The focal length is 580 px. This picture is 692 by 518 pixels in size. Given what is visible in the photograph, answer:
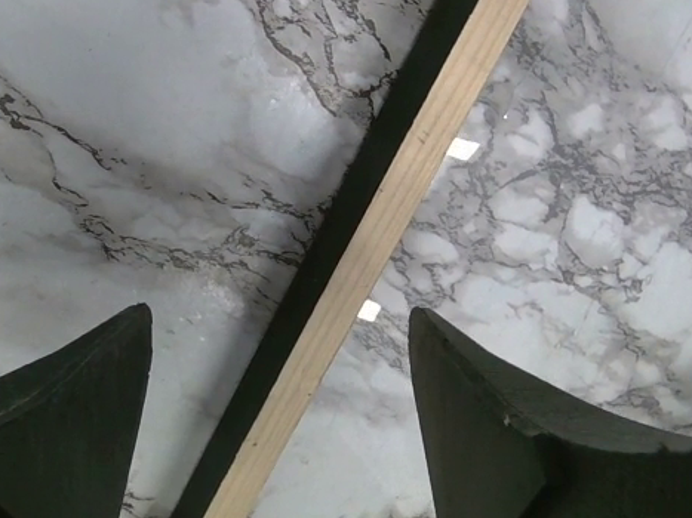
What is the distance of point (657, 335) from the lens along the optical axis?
28.1cm

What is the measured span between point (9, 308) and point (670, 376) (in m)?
0.30

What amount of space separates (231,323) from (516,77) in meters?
0.12

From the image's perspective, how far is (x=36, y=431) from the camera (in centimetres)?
8.3

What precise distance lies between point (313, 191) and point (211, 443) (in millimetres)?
96

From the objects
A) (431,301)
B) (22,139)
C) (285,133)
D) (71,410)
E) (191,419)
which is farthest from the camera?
(431,301)

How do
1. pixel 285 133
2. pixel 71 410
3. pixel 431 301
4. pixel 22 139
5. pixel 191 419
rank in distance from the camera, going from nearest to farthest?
pixel 71 410 → pixel 22 139 → pixel 285 133 → pixel 191 419 → pixel 431 301

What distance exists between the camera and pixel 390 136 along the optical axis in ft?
0.60

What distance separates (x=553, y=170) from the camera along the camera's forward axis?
0.22 metres

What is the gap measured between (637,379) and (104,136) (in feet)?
0.87

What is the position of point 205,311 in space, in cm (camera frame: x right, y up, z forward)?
(-4.4, -1.7, 18.1)

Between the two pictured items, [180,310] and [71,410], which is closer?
[71,410]

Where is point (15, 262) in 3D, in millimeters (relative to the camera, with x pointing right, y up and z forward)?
(-90, -1, 152)

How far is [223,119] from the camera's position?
160 millimetres

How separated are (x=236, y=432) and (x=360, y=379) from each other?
0.161 ft

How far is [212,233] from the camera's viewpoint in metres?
0.17

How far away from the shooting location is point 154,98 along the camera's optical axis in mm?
150

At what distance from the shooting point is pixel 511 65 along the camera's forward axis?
0.19 meters

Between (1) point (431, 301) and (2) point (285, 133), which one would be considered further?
(1) point (431, 301)

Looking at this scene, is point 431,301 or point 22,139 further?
point 431,301

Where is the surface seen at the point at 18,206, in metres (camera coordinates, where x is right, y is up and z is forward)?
(-0.086, 0.014, 0.146)

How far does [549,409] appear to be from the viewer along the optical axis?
8.5cm
